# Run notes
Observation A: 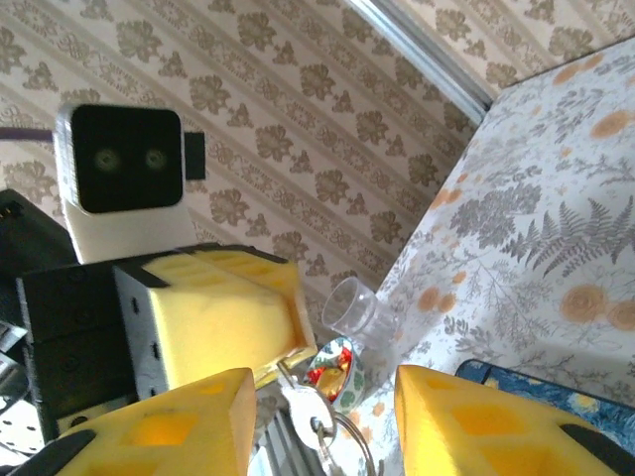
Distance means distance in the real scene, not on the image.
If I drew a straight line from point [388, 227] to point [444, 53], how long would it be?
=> 356 mm
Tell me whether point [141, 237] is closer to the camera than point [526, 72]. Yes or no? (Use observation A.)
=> Yes
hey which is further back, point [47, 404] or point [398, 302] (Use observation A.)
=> Point [398, 302]
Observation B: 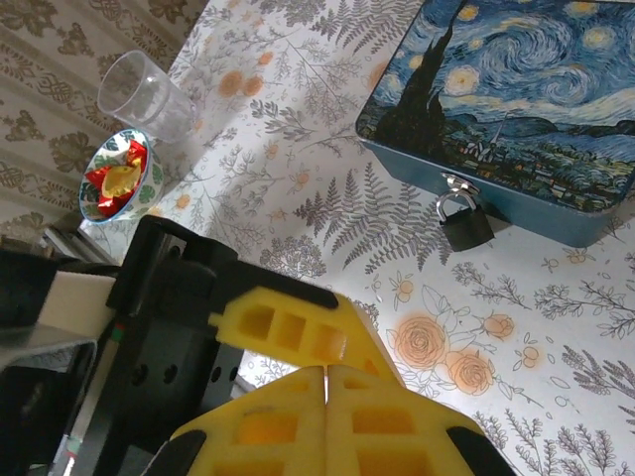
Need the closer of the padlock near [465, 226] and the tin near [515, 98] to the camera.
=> The tin
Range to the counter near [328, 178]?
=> 379 mm
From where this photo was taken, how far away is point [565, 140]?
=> 217 mm
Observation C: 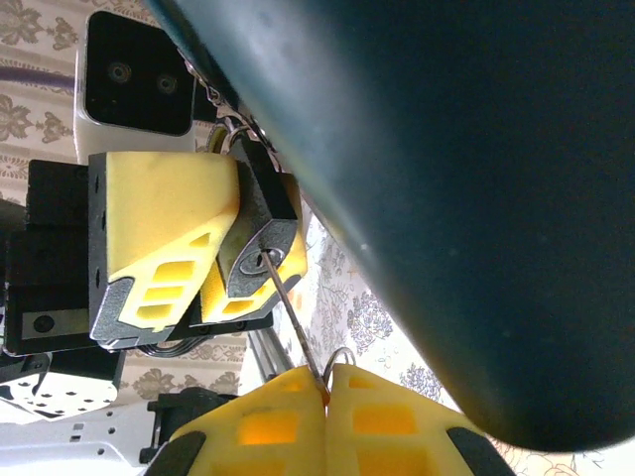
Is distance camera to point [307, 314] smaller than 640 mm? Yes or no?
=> Yes
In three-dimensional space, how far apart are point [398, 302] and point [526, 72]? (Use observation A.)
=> 469 mm
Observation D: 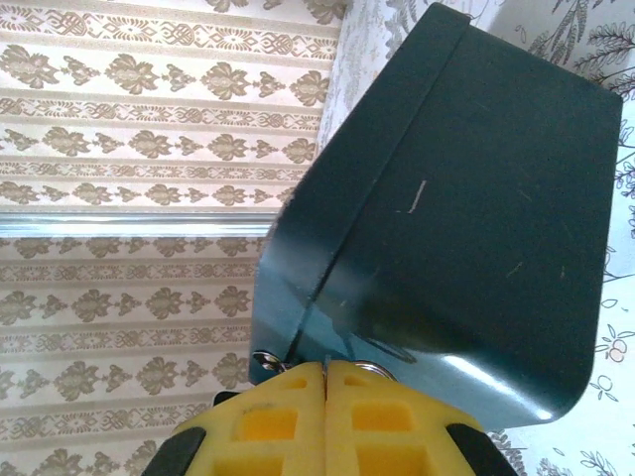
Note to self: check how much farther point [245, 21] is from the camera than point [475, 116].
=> 407 mm
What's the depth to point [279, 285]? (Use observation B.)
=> 122 mm
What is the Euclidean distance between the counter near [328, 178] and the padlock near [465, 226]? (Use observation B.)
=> 148 mm
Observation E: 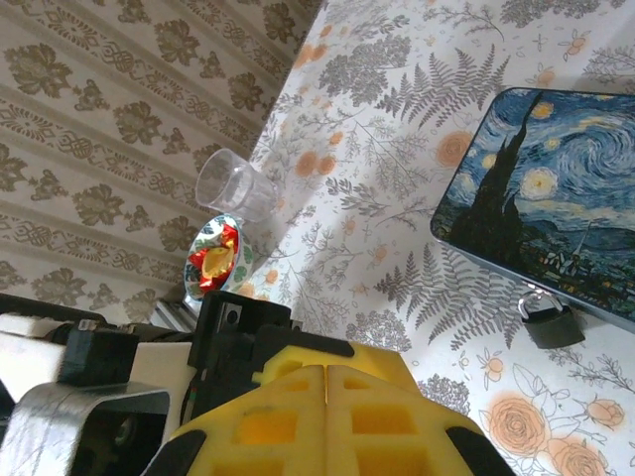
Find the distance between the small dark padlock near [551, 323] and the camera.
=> 264 mm
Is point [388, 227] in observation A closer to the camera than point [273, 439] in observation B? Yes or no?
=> No
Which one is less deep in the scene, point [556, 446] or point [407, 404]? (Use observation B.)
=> Point [407, 404]
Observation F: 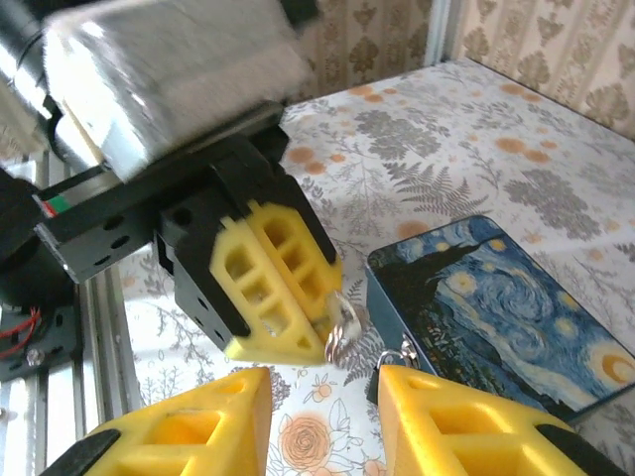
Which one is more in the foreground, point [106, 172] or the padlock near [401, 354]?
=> Point [106, 172]
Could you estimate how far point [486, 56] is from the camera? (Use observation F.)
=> 746 mm
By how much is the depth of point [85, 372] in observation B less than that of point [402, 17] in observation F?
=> 630 mm
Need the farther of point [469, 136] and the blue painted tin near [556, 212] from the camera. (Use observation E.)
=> Point [469, 136]
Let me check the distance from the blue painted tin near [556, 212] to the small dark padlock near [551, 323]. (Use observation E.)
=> 79 mm
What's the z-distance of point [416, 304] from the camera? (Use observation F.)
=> 296 mm
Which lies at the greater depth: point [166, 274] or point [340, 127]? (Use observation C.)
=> Point [166, 274]
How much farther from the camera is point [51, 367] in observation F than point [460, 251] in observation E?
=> 77 mm
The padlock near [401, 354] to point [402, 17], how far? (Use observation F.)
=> 700 mm
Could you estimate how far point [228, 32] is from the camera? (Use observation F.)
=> 72 mm
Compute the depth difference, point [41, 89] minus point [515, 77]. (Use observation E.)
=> 140 mm
